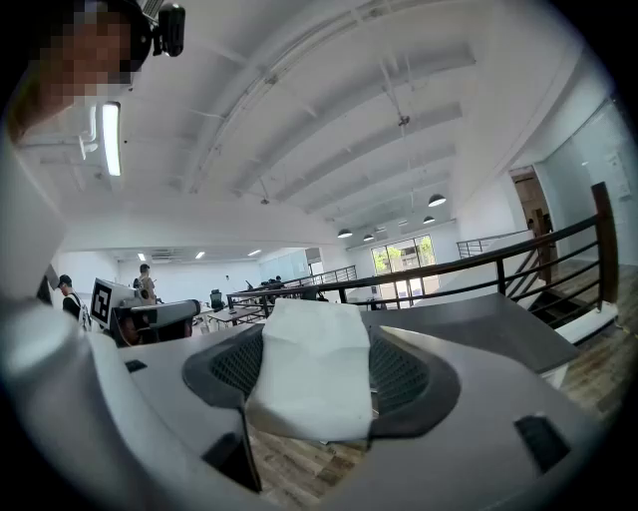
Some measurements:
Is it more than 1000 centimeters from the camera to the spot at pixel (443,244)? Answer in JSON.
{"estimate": false}
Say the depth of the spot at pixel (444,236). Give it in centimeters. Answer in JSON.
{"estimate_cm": 610.6}
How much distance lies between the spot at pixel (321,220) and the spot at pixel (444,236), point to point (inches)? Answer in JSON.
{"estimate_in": 238.2}
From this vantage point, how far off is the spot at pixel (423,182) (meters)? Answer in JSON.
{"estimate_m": 4.794}
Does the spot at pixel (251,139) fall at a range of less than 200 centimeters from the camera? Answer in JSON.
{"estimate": false}
